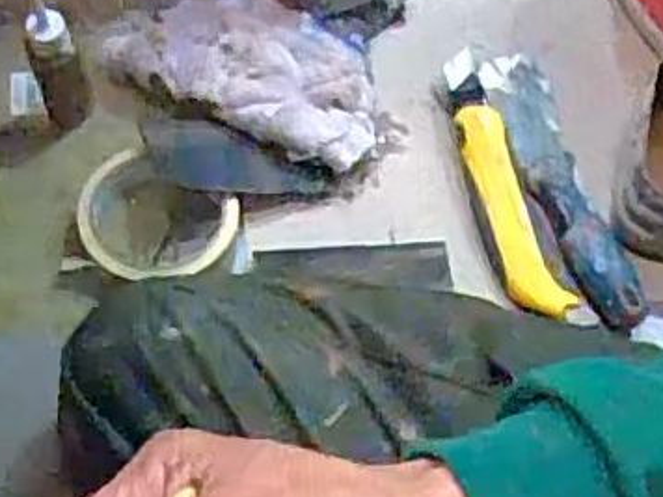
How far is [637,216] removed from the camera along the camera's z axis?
65.8cm

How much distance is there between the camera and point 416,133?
28.26 inches

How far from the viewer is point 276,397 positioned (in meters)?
0.489

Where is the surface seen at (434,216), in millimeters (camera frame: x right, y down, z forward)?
(64, -20, 684)

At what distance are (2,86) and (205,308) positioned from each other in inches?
11.10

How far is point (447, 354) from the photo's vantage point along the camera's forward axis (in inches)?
19.47

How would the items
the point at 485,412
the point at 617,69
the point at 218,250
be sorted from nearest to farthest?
the point at 485,412 < the point at 218,250 < the point at 617,69

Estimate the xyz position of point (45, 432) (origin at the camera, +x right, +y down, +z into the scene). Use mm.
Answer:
(-165, 106, 631)

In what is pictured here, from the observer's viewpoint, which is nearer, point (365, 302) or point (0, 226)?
point (365, 302)

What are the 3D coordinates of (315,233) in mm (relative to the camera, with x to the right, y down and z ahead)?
(-10, -9, 672)

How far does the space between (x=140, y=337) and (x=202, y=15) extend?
0.303 meters

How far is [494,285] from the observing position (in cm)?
67.5

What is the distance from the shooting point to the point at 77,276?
0.654 meters

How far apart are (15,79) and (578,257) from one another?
37.2 cm

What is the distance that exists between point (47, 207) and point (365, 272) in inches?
8.07

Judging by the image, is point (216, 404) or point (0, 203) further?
point (0, 203)

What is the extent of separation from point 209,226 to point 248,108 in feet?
0.252

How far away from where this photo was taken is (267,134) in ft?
2.243

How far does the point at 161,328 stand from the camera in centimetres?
50.3

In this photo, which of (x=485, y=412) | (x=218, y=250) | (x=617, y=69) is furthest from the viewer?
(x=617, y=69)

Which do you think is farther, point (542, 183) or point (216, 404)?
point (542, 183)

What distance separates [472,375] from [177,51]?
0.329m

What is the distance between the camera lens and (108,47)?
0.712m
